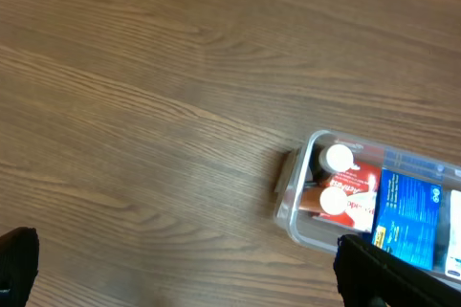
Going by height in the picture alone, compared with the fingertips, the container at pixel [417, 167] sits higher.
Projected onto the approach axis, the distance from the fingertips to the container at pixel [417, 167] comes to 0.251 metres.
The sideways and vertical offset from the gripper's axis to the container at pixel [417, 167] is 0.284 metres right and 0.129 metres down.
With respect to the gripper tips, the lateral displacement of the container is 0.284 metres right.
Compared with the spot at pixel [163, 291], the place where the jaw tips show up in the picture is higher.
